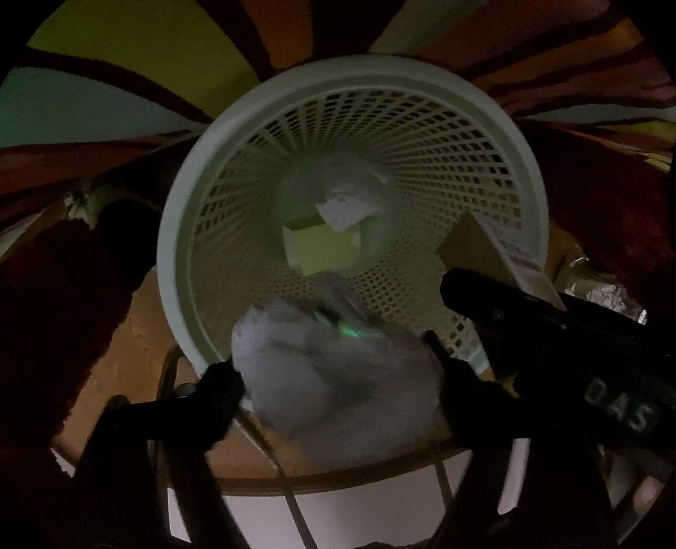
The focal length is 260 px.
I want to know how far the tissue wad seen at (x=338, y=380) is from the camera. [inches] Roughly is fine.
Approximately 3 inches.
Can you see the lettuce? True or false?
False.
